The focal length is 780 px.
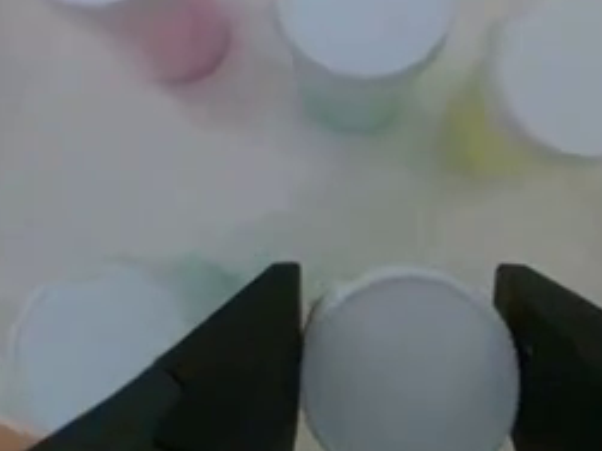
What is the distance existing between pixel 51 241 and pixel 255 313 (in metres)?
0.098

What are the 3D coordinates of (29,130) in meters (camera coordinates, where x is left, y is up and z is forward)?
(0.061, 0.022, 0.178)

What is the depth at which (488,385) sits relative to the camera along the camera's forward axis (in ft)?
0.305

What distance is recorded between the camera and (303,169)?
0.571 feet

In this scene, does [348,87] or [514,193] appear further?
[514,193]

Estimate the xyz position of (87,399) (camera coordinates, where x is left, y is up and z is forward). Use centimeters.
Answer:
(3.0, -2.5, 11.3)

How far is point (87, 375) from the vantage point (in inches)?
4.47

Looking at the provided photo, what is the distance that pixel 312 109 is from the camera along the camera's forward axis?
170mm

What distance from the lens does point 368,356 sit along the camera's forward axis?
0.094m

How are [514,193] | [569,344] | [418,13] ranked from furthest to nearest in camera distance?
[514,193] > [418,13] > [569,344]

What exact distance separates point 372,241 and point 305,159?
24 mm

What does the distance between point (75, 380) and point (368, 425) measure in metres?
0.045

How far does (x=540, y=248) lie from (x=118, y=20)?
102 millimetres

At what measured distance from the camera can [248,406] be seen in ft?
0.254

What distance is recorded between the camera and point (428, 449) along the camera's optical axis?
3.68 inches

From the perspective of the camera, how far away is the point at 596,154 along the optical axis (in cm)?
11.2

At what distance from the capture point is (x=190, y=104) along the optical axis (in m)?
0.176

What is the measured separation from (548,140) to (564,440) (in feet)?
0.159

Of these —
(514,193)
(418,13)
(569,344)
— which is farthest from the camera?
(514,193)

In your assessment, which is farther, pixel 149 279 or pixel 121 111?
pixel 121 111

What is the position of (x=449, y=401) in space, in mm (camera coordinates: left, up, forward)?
(-18, -21, 93)
